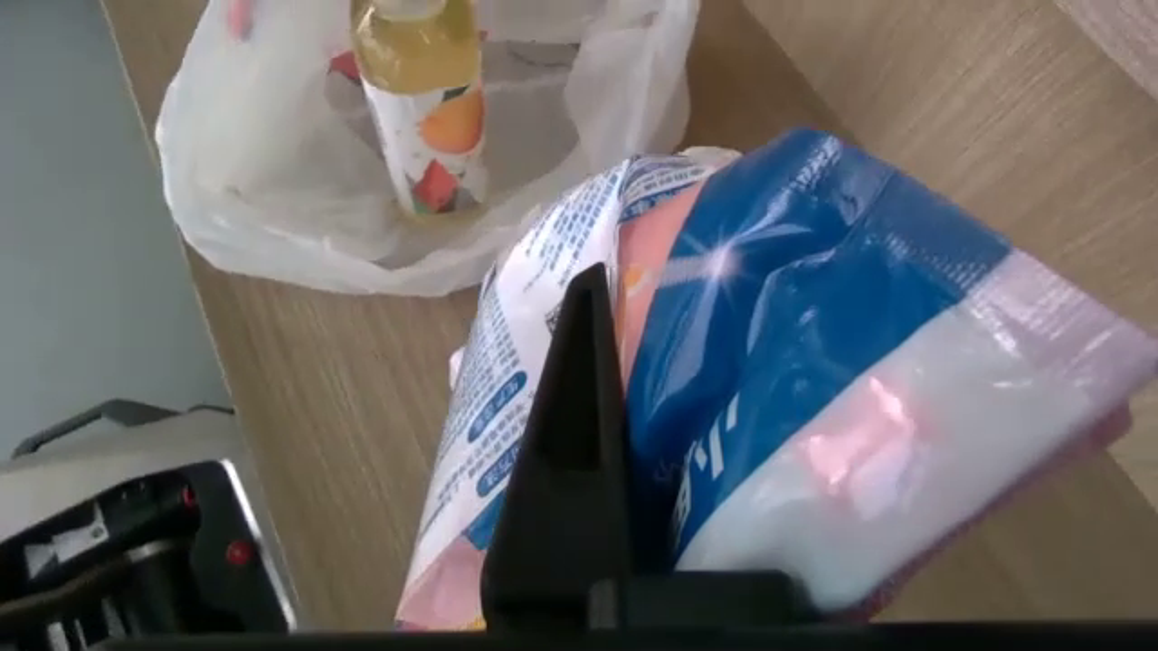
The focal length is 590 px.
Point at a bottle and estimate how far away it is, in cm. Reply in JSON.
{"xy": [417, 35], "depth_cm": 28.2}
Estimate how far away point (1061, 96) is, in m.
0.302
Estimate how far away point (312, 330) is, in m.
0.341
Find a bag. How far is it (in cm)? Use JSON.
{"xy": [279, 196], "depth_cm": 34.1}
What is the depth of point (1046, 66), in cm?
30.3
